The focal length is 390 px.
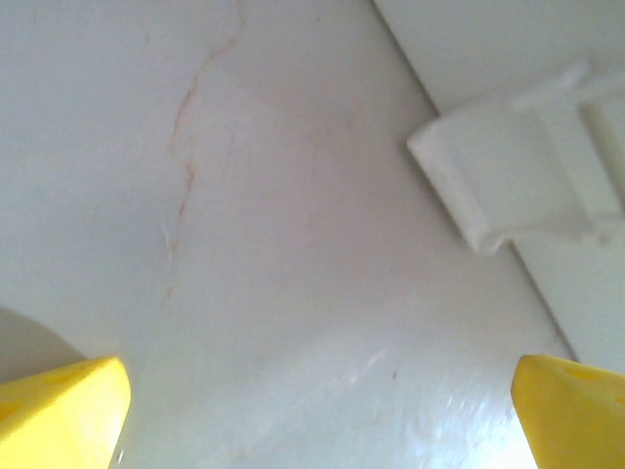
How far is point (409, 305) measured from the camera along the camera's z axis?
131 mm

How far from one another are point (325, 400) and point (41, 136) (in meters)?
0.10

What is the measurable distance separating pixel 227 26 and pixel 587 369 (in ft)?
0.40

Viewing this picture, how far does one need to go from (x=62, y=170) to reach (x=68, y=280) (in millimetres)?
26

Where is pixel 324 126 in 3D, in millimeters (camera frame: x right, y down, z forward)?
(4, -33, 117)

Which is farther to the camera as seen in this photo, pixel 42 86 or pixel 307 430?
pixel 307 430

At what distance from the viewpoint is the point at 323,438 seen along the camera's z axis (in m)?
0.12

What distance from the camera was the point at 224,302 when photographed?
10.5cm

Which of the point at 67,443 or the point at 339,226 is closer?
the point at 67,443

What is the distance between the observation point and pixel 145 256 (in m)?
0.10

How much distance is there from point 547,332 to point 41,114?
0.19m

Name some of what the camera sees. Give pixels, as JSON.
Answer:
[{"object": "case", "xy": [508, 180]}]

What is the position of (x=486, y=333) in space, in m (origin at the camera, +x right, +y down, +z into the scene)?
(0.067, 0.038, 0.146)

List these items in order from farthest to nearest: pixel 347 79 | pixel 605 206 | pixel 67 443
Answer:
pixel 347 79 > pixel 605 206 > pixel 67 443

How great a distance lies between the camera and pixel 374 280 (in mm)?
125

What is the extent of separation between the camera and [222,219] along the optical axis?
10.4 cm

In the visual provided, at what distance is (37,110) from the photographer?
0.284 ft

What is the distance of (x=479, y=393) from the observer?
146mm
